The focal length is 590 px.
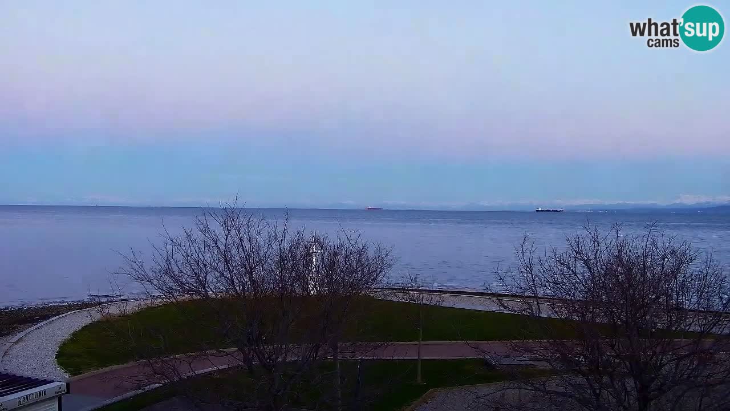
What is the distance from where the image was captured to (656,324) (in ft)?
31.7

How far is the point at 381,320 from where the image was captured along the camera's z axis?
2397 centimetres

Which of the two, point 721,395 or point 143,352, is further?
point 143,352

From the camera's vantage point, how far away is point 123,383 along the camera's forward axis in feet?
54.0

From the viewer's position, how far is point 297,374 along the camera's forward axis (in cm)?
1059

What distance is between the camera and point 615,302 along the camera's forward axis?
31.7 ft

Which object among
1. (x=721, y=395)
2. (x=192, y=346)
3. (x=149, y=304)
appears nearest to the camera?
(x=721, y=395)

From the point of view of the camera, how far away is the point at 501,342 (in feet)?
65.8

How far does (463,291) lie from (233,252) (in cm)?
2486

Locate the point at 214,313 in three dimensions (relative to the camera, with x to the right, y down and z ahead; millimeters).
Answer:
(-2862, 2039, 11281)

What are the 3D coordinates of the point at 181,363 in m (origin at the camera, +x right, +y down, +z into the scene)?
(-5.06, 4.35, 16.36)

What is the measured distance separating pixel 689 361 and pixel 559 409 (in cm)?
294

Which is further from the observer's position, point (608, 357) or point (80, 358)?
point (80, 358)

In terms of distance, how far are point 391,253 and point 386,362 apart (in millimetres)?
47275

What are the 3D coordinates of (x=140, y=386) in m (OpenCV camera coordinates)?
(-4.60, 3.70, 12.15)

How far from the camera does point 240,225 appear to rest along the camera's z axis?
12641 millimetres

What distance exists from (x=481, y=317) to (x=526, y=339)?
23.5ft

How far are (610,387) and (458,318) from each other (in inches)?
600

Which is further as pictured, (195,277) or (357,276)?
(357,276)

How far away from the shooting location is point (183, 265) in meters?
12.7

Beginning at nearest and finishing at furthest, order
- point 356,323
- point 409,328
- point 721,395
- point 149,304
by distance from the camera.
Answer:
point 721,395
point 356,323
point 409,328
point 149,304

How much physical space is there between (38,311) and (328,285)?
27.2 m

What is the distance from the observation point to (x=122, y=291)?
40594 mm
